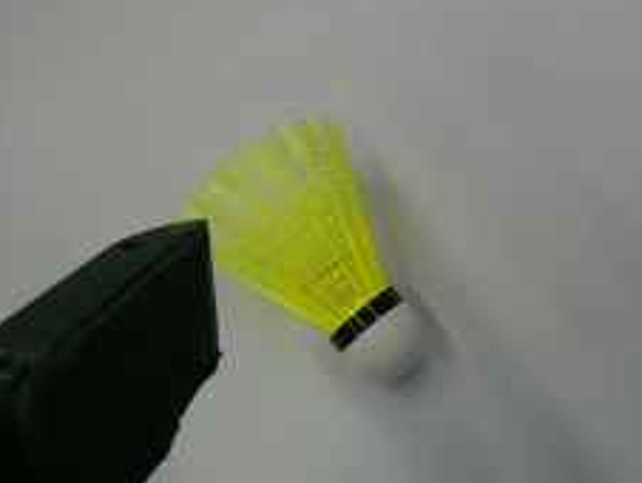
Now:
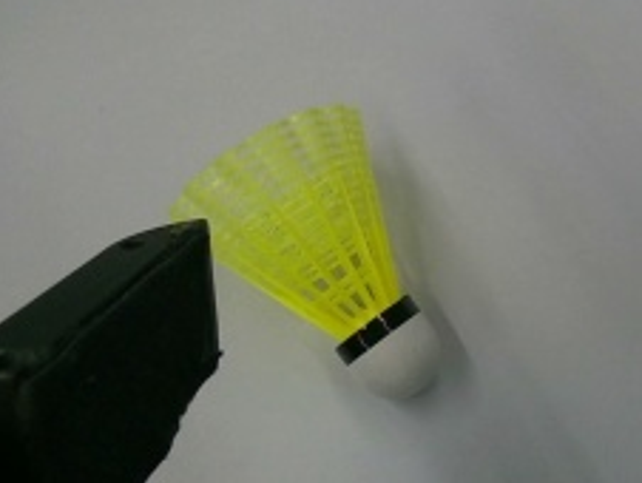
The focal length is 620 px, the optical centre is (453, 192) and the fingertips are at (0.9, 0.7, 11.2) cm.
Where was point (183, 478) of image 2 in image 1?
[184, 476]
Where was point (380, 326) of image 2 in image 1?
[369, 313]
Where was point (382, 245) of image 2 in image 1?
[366, 242]
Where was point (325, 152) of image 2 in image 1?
[312, 158]
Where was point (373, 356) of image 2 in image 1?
[363, 341]
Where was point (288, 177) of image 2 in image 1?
[280, 182]
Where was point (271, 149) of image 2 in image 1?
[264, 157]
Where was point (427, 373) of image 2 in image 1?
[414, 356]
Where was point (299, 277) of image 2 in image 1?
[293, 272]
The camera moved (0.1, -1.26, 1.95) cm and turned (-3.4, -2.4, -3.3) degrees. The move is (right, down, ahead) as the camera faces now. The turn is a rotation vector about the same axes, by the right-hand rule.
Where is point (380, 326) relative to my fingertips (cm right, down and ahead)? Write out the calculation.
Match in image 1: (369, 313)
Lens distortion: small
Corrected for the turn = (369, 313) rotated by (3.4, 2.4, 3.3) degrees = (390, 271)
Parallax in y = 271 - 326 = -55 px
Pixels from centre = 271 - 192 = 79 px
Depth = (focal length · move down - pixels from centre · move ahead) / parallax = (620 · (-1.26) - 79 · 1.95) / (-55) = (-781.2 - 154.05) / (-55) = -935.25 / (-55) = 17.0 cm
Right of the camera = (x - centre x) · depth / focal length = (380 - 453) · 17.0 / 620 = -2.0 cm
Down from the camera = (y - centre y) · depth / focal length = (326 - 192) · 17.0 / 620 = 3.7 cm
From the fingertips = (right, down, depth) - fingertips = (-2.0, 3.7, 17.0) - (0.9, 0.7, 11.2) = (-2.9, 3.0, 5.8) cm
Between the fingers? no
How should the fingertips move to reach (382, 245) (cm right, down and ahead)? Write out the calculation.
Match in image 1: (366, 242)
Lens distortion: small
Corrected for the turn = (366, 242) rotated by (3.4, 2.4, 3.3) degrees = (391, 201)
Parallax in y = 201 - 245 = -44 px
Pixels from centre = 201 - 192 = 9 px
Depth = (focal length · move down - pixels from centre · move ahead) / parallax = (620 · (-1.26) - 9 · 1.95) / (-44) = (-781.2 - 17.55) / (-44) = -798.75 / (-44) = 18.2 cm
Right of the camera = (x - centre x) · depth / focal length = (382 - 453) · 18.2 / 620 = -2.1 cm
Down from the camera = (y - centre y) · depth / focal length = (245 - 192) · 18.2 / 620 = 1.6 cm
From the fingertips = (right, down, depth) - fingertips = (-2.1, 1.6, 18.2) - (0.9, 0.7, 11.2) = (-3.0, 0.9, 7.0) cm
Between the fingers? no
